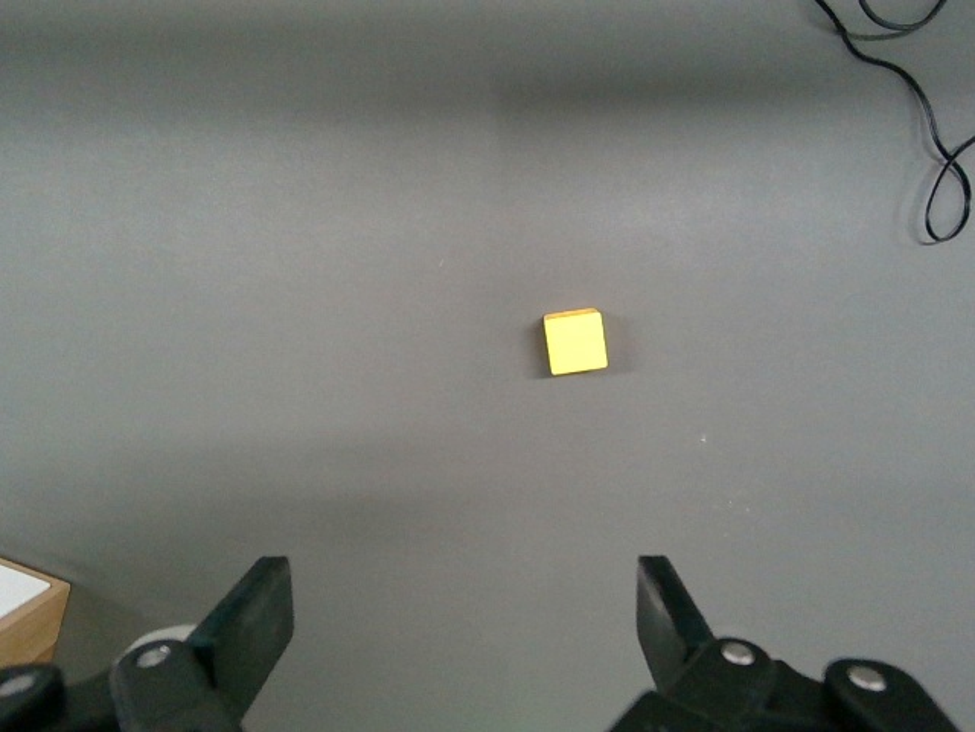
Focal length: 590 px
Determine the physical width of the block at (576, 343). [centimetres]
5.5 centimetres.

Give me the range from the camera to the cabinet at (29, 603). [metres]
0.606 metres.

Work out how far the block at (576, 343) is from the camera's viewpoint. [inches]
20.6 inches.

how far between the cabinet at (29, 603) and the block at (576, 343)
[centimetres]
62.0 centimetres.

